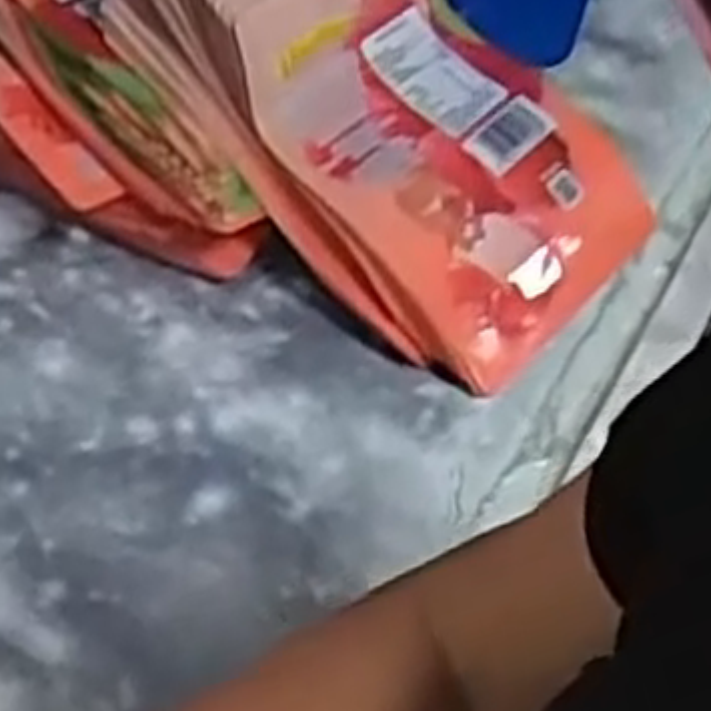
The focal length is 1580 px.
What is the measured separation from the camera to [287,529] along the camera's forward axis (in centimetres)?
66.8

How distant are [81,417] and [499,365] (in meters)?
0.201

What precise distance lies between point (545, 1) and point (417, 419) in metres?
0.262

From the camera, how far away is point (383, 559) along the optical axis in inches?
26.36

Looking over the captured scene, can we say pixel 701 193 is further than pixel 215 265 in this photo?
Yes

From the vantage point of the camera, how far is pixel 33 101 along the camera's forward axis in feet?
2.404

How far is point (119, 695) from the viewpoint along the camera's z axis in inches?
23.97

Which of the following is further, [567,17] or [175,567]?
[567,17]

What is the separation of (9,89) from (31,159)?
3.5 centimetres

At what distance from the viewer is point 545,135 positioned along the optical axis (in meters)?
0.780

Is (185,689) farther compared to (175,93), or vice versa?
(175,93)

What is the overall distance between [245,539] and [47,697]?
105 millimetres

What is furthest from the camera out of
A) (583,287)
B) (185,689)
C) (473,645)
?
(583,287)

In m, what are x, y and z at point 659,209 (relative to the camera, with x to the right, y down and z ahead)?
(0.159, -0.077, 0.828)

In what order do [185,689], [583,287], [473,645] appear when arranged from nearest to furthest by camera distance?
[473,645]
[185,689]
[583,287]

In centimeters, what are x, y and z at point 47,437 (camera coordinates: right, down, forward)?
(-13.4, 3.6, 68.6)

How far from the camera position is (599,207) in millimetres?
811

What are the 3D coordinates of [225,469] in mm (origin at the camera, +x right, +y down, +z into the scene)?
(-57, 49, 688)

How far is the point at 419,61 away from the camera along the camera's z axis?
0.786 meters

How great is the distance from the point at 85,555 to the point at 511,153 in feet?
0.938

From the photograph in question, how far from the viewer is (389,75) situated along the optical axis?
0.772m

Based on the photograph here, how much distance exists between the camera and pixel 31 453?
680mm

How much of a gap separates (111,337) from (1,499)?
0.103 metres
